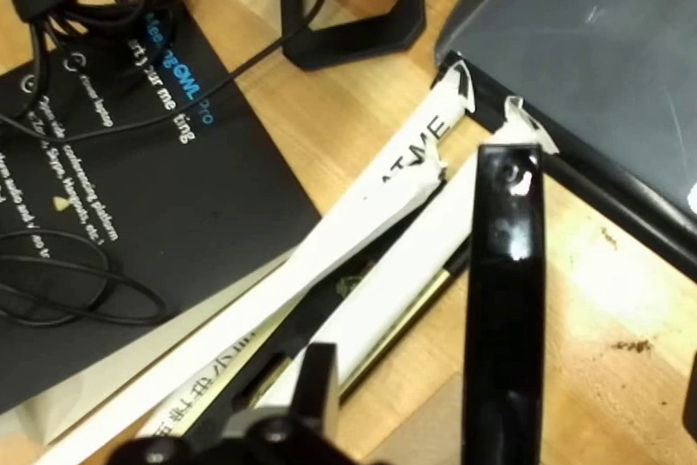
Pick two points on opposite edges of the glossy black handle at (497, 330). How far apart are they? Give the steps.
Physical size ≈ 2.1 cm
Edges: (464, 329), (544, 332)
Size in pixels = √((544 - 464)² + (332 - 329)²) = 80 px
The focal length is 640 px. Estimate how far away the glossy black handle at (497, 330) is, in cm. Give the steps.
Depth = focal length · physical size / size in pixels = 640 · 2.1 / 80 = 16.8 cm
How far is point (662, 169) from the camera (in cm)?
22.7
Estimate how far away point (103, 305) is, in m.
0.261
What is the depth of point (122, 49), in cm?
29.5
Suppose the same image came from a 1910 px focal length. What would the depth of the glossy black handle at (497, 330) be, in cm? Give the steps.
Depth = focal length · physical size / size in pixels = 1910 · 2.1 / 80 = 50.1 cm
